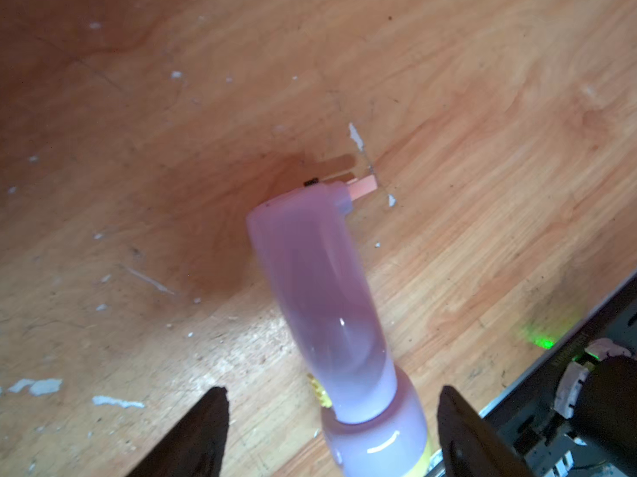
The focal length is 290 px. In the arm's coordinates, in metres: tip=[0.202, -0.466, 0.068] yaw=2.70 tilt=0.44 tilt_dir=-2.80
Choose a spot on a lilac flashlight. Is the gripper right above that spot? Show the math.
Lilac flashlight: at (324, 300)
Where the gripper would land: (319, 374)
Offset right in the image ≈ 0.001 m
Offset up in the image ≈ 0.028 m
Image right, in the arm's axes = (cos(yaw), sin(yaw)) = (cos(2.70), sin(2.70)) = (-0.904, 0.427)
Image up, in the arm's axes = (-sin(yaw), cos(yaw)) = (-0.427, -0.904)
Move = offset right * image right + offset up * image up = 0.001 * (-0.904, 0.427) + 0.028 * (-0.427, -0.904) = (-0.013, -0.025) m
Target = tip + move = (0.202, -0.466) + (-0.013, -0.025) = (0.189, -0.491) m
Distance to move = sqrt((-0.013)^2 + (-0.025)^2) = 0.028 m
Lined up (within 0.02 m)? 0.028 >= 0.02, so no
